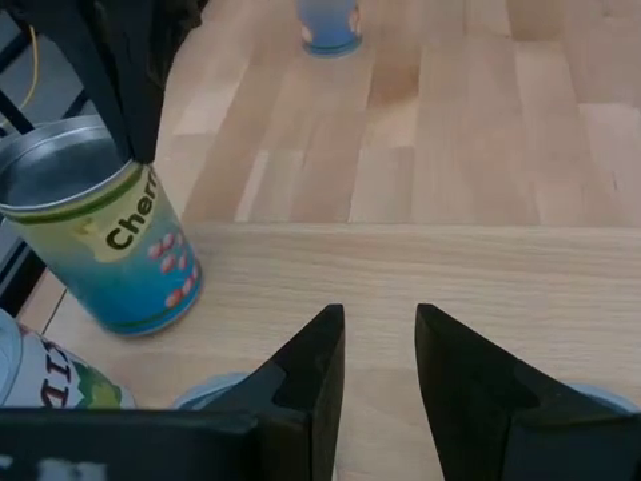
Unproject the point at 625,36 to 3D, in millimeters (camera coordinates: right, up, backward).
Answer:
(304, 203, -416)

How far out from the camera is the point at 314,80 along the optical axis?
0.45m

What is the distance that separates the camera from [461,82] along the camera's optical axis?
1.357 ft

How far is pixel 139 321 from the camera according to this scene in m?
0.24

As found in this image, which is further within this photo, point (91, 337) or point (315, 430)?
point (91, 337)

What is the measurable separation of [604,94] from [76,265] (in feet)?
1.40

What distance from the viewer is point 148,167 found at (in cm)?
20.3

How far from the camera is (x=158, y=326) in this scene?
0.24 m

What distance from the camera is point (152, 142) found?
0.20 meters

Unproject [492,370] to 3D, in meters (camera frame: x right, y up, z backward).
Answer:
(0.028, -0.021, -0.069)

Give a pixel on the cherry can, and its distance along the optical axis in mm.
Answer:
(94, 227), 189 mm

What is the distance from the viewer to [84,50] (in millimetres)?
180

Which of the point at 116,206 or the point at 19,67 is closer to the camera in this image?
the point at 116,206

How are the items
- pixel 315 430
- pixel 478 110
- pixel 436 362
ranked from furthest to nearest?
pixel 478 110, pixel 436 362, pixel 315 430

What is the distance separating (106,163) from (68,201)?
2.8cm

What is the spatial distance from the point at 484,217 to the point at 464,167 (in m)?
0.05

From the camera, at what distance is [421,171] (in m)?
0.35

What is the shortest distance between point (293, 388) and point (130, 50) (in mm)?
172
